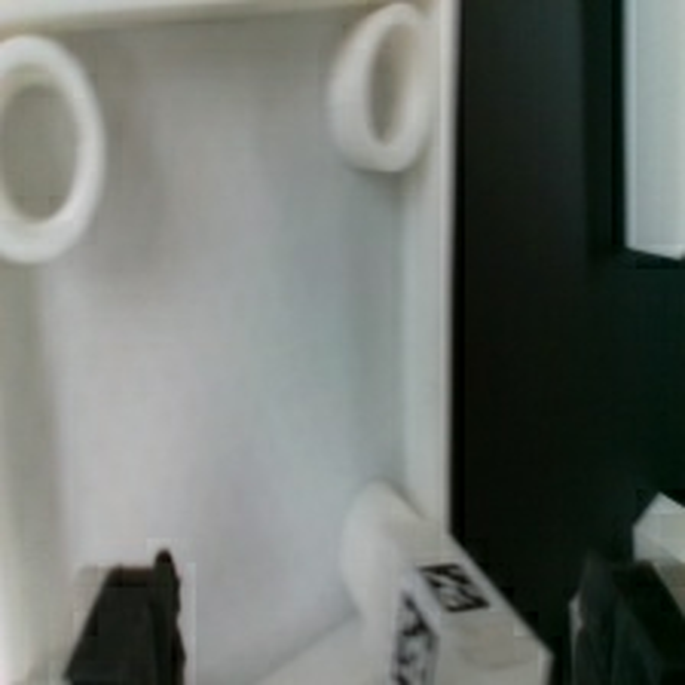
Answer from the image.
measured depth of the tagged leg near (429, 597) = 174 mm
range to the spot at pixel (527, 292) = 263 mm
the spot at pixel (515, 304) depth estimate = 260 mm
the spot at pixel (466, 515) vs the spot at pixel (102, 325) farther = the spot at pixel (466, 515)
deeper object, the spot at pixel (640, 509) vs the spot at pixel (90, 87) = the spot at pixel (640, 509)
the spot at pixel (344, 99) z-depth = 192 mm
